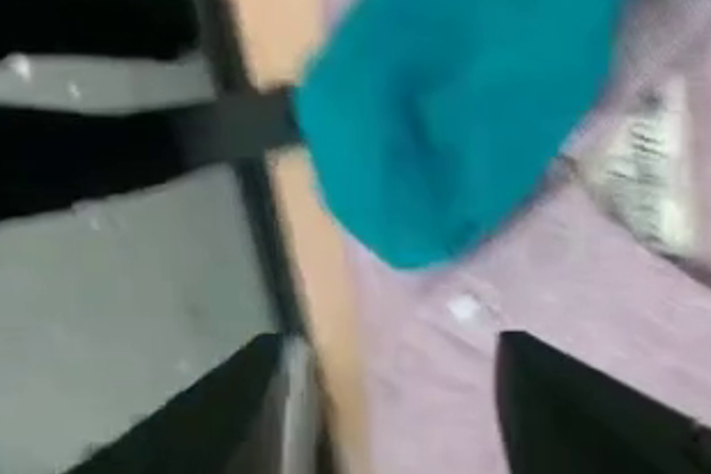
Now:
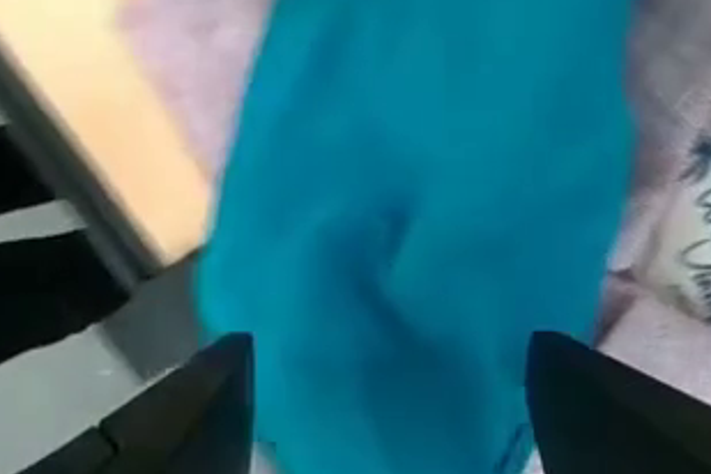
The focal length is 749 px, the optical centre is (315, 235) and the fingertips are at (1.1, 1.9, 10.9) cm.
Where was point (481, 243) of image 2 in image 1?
[491, 98]
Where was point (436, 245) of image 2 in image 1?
[463, 99]
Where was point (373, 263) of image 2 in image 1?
[419, 92]
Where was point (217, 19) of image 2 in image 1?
out of view
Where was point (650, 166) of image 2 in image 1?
[610, 97]
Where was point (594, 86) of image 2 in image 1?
[599, 30]
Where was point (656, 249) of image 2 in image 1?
[592, 151]
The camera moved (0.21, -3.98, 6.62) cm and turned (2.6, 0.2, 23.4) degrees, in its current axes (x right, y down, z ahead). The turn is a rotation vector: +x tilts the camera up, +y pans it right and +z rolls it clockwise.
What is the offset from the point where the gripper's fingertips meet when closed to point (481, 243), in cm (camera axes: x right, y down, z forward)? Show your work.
Match in image 1: (491, 98)
Lens distortion: small
Without the rotation = (491, 98) rotated by (-2.6, -0.2, -23.4) degrees = (425, 75)
Shift in y = 75 - 243 = -168 px
Pixels from centre = 75 - 235 = -160 px
Depth = (focal length * move down - pixels from centre * move ahead) / shift = (749 * (-3.98) - (-160) * 6.62) / (-168) = (-2981.02 - (-1059.2)) / (-168) = -1921.82 / (-168) = 11.4 cm
Right of the camera = (x - centre x) * depth / focal length = (481 - 315) * 11.4 / 749 = 2.5 cm
Down from the camera = (y - centre y) * depth / focal length = (243 - 235) * 11.4 / 749 = 0.1 cm
Offset = (right, down, depth) - fingertips = (2.5, 0.1, 11.4) - (1.1, 1.9, 10.9) = (1.4, -1.8, 0.5) cm
Between the fingers? maybe
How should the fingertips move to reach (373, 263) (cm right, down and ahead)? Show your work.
Match in image 1: (419, 92)
Lens distortion: small
Without the rotation = (419, 92) rotated by (-2.6, -0.2, -23.4) degrees = (358, 97)
Shift in y = 97 - 263 = -166 px
Pixels from centre = 97 - 235 = -138 px
Depth = (focal length * move down - pixels from centre * move ahead) / shift = (749 * (-3.98) - (-138) * 6.62) / (-166) = (-2981.02 - (-913.56)) / (-166) = -2067.46 / (-166) = 12.5 cm
Right of the camera = (x - centre x) * depth / focal length = (373 - 315) * 12.5 / 749 = 1.0 cm
Down from the camera = (y - centre y) * depth / focal length = (263 - 235) * 12.5 / 749 = 0.5 cm
Offset = (right, down, depth) - fingertips = (1.0, 0.5, 12.5) - (1.1, 1.9, 10.9) = (-0.1, -1.4, 1.6) cm
Between the fingers? no
